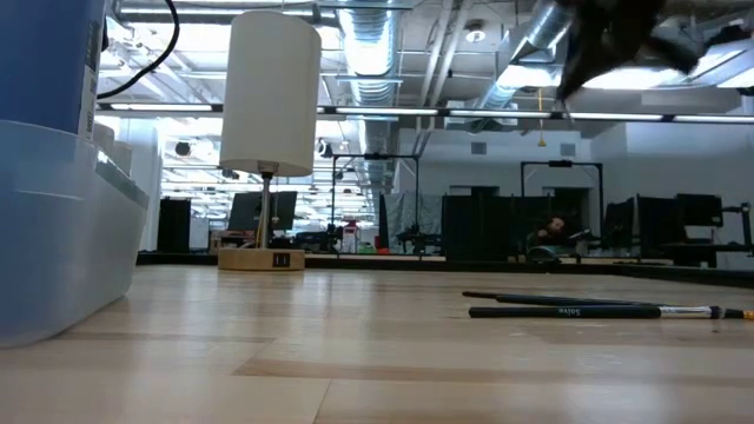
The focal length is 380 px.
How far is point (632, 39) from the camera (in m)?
0.39
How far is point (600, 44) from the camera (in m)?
0.37
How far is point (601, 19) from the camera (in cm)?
36.6
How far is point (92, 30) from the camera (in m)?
0.36
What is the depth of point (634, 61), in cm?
37.8
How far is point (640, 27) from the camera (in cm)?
37.3
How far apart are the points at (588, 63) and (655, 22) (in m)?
0.06
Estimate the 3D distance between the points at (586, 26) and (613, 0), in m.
0.03
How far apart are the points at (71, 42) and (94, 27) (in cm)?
3.1
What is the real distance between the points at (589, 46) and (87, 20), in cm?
47.8
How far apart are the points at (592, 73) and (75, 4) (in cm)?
51.2
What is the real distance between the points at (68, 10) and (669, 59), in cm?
56.4
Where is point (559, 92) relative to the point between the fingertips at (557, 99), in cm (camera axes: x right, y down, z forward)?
-0.4, -0.5, -1.1
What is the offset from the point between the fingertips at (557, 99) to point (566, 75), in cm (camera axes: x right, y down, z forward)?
-0.2, -1.9, -2.3
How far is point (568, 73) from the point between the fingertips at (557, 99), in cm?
3.4
